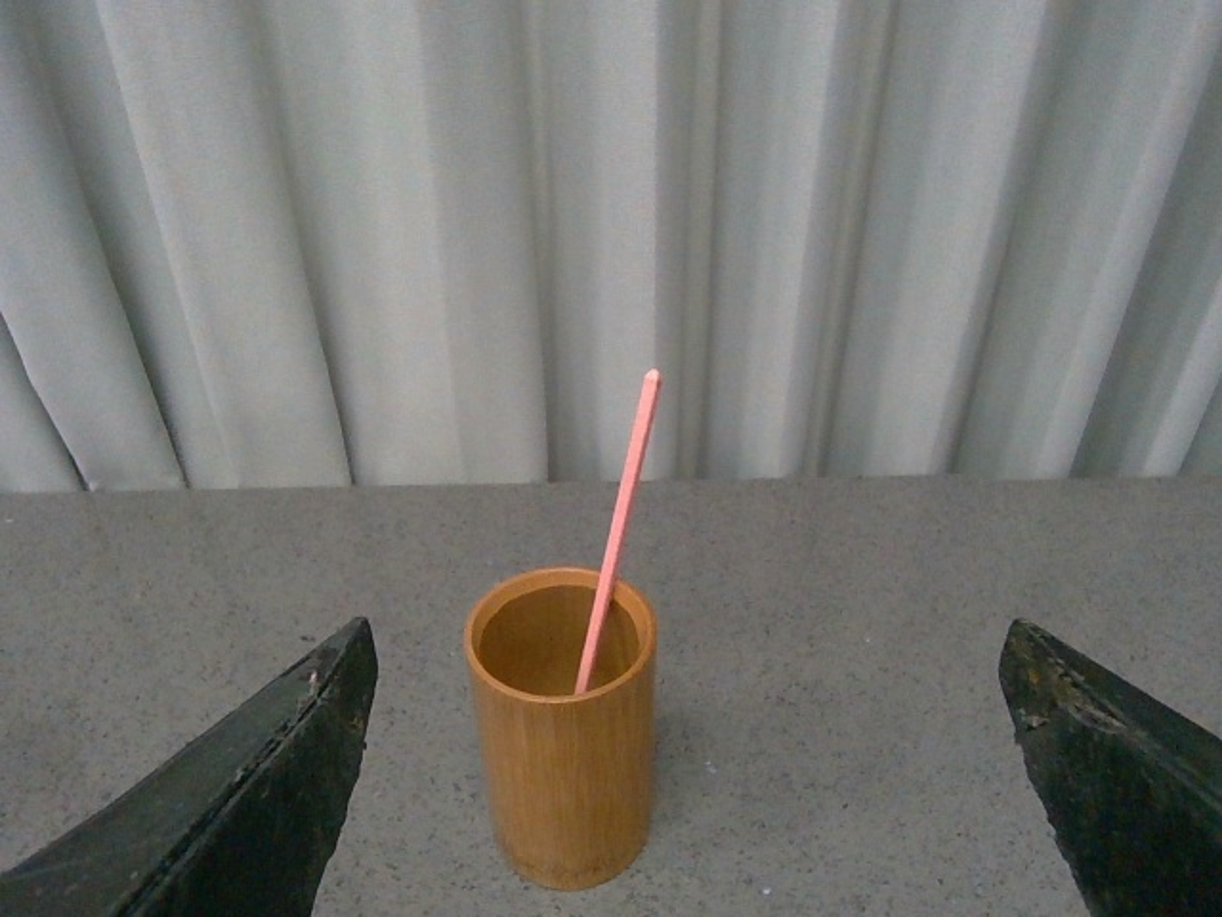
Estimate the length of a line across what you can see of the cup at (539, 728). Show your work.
True span ≈ 7.2 cm
Edges: (478, 728), (652, 728)
Apparent span = 652 - 478 = 174 px
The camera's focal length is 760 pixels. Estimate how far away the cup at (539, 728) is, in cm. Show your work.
Distance from the camera = focal length * true span / apparent span = 760 * 7.2 / 174 = 31.4 cm
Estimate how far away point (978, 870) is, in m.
0.357
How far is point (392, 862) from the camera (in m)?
0.362
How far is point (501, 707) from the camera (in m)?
0.297
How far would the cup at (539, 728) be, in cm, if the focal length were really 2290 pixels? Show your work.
Distance from the camera = focal length * true span / apparent span = 2290 * 7.2 / 174 = 94.8 cm
